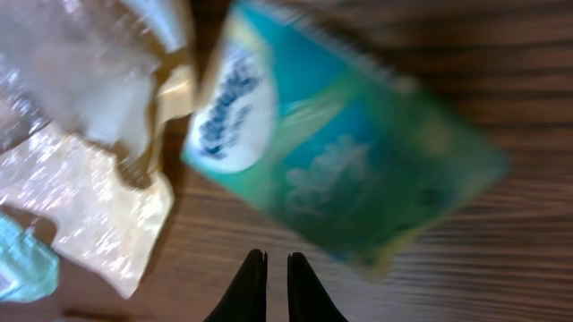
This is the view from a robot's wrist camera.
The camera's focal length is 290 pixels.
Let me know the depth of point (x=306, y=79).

around 67 millimeters

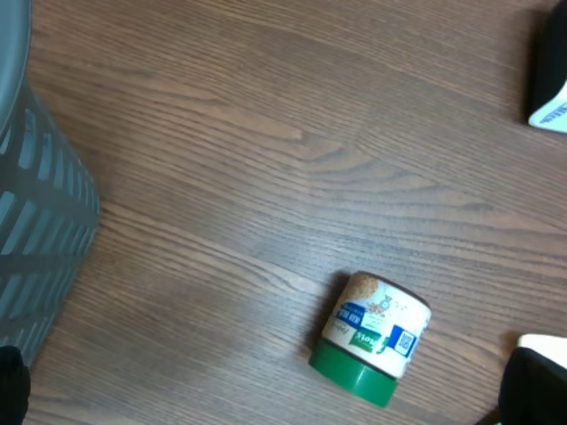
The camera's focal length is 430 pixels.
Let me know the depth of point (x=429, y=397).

around 378 millimeters

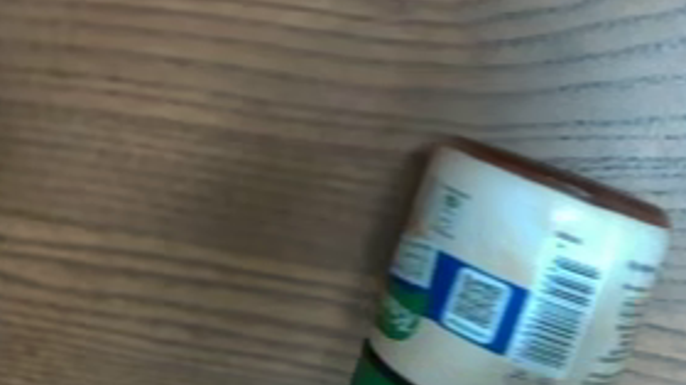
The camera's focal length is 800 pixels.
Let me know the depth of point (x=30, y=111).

around 279 millimeters

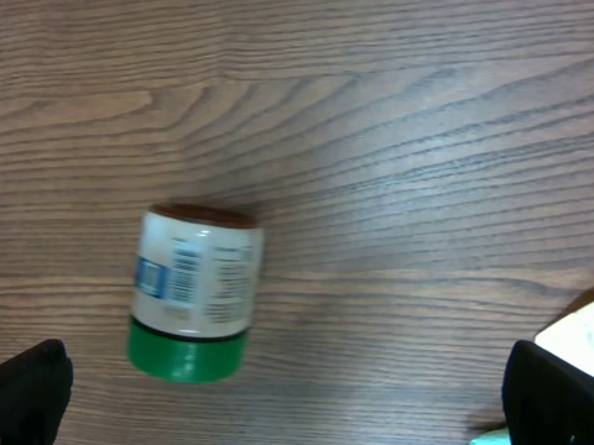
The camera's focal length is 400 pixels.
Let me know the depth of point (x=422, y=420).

around 253 millimeters

